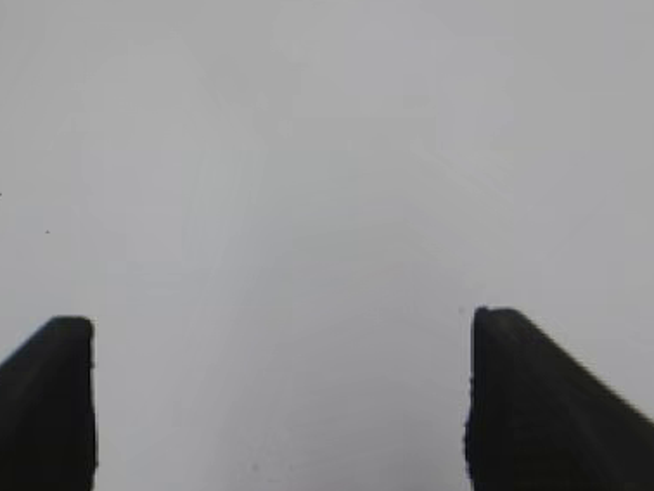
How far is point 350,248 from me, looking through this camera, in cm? 39.0 centimeters.
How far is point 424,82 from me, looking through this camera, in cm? 45.4 centimeters.
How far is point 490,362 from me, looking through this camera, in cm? 11.1 centimeters.
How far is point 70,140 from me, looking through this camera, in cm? 41.0 centimeters.
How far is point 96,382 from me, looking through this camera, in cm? 34.3 centimeters.
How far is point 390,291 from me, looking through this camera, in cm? 37.9 centimeters.
